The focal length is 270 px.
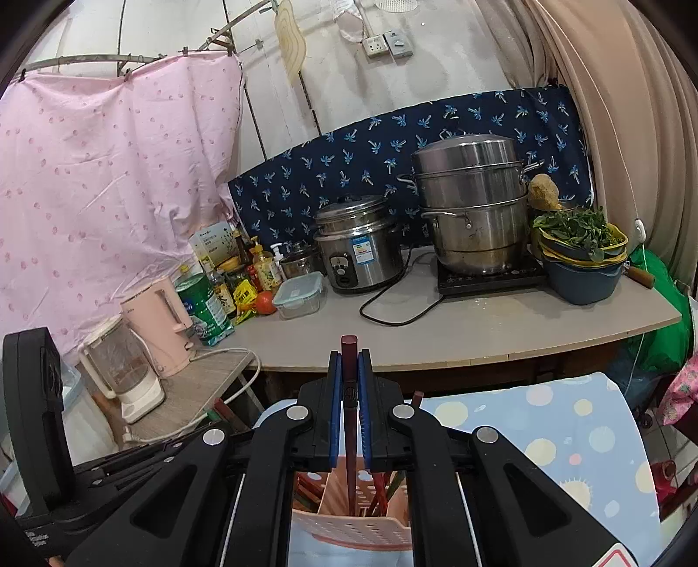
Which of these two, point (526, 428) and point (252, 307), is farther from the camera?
point (252, 307)

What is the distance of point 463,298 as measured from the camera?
62.6 cm

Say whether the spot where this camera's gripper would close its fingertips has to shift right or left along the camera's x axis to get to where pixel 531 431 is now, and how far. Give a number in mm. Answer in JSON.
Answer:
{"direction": "right", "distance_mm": 260}

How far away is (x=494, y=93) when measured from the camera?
62.7cm

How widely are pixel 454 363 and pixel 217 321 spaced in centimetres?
68.1

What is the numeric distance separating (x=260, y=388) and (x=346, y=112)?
1.045 meters

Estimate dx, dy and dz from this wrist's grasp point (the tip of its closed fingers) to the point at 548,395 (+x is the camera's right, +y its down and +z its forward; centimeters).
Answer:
(31.8, 12.9, 19.8)

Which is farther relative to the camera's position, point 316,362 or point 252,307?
point 252,307

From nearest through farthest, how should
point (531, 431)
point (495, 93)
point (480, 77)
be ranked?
point (531, 431)
point (495, 93)
point (480, 77)

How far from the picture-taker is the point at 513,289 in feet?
1.915

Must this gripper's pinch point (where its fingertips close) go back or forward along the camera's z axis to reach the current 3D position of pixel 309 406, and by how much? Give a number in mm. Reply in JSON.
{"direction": "back", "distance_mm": 44}

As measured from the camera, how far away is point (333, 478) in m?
0.227

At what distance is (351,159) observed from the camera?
893 mm

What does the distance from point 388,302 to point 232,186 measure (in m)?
0.900

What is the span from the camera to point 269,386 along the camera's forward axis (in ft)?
2.489

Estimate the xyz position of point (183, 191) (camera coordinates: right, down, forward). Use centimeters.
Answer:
(-65.4, -39.7, 85.1)

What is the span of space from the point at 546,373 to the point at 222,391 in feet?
2.573

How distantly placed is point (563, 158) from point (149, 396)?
1356 mm

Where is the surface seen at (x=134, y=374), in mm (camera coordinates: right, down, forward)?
(-584, 218, 529)

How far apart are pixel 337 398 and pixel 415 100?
1.088m

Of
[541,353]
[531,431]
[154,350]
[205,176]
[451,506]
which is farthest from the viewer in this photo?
[205,176]

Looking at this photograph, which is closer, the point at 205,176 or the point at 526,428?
the point at 526,428

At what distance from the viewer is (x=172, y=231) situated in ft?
2.770

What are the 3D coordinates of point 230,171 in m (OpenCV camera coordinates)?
(-0.562, -0.567, 1.082)

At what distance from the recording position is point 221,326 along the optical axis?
780mm

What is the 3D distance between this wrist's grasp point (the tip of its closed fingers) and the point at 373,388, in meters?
0.038

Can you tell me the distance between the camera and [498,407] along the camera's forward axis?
1.159 feet
